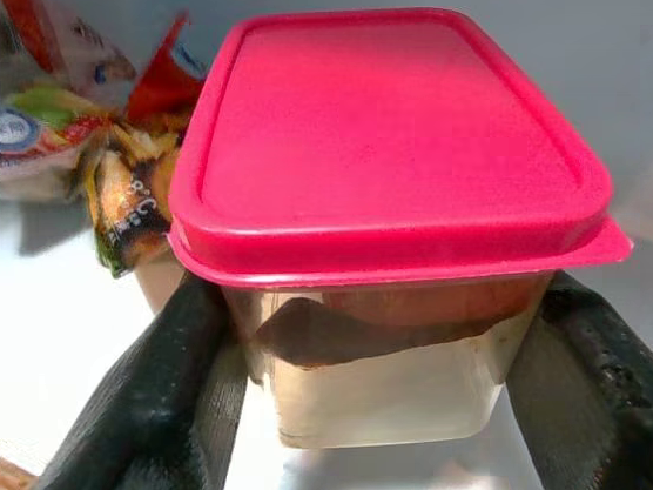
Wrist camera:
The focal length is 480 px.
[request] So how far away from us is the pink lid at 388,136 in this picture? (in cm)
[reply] 7.8 centimetres
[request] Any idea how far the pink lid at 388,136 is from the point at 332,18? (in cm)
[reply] 5.3 centimetres
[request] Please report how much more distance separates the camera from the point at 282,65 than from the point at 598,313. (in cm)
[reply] 2.8 centimetres
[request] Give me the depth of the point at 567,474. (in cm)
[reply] 7.1 centimetres
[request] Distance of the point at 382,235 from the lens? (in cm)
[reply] 6.1 centimetres
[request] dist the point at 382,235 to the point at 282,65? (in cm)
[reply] 5.5 centimetres
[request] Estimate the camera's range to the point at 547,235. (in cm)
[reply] 6.2 centimetres
